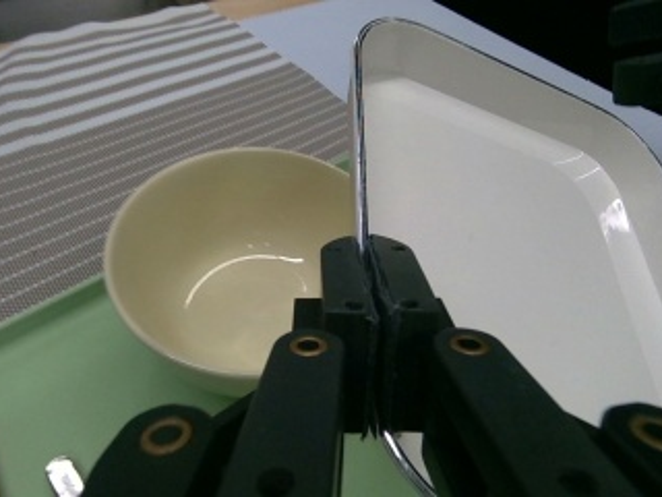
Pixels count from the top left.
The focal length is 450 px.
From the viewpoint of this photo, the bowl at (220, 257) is 10 in away.
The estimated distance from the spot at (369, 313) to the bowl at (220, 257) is 7 in.
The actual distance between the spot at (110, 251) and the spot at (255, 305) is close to 3 in.
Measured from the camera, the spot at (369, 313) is 3 in away.
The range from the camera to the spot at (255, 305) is 9 in.
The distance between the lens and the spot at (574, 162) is 9 in.
